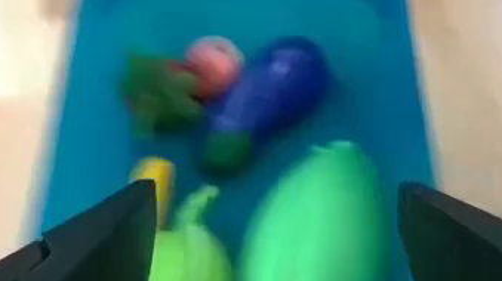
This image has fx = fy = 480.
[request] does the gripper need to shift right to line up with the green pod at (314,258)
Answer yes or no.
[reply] yes
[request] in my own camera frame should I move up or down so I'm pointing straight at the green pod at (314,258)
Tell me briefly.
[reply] Head down to aim at the green pod at (314,258).
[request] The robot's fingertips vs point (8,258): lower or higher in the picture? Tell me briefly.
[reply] In the picture, the robot's fingertips appear higher than point (8,258).
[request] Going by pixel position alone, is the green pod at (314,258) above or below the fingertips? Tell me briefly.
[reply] In the photo, the green pod at (314,258) is below the fingertips.
